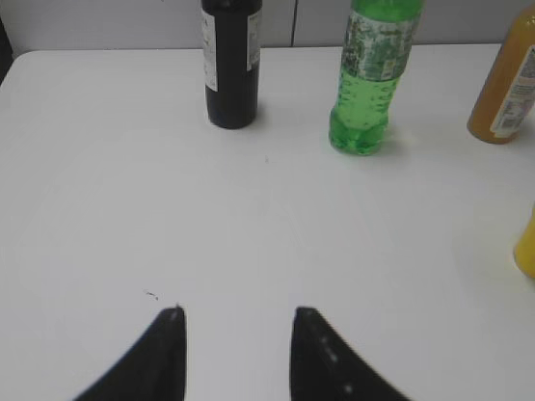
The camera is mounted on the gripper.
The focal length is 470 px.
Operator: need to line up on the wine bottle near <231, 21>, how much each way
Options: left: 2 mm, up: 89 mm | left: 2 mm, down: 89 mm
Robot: left: 2 mm, up: 89 mm
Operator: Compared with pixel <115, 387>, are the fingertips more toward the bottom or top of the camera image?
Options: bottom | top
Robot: top
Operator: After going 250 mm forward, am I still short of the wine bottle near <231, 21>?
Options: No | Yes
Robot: Yes
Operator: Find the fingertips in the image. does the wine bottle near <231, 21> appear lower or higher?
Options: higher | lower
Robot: higher
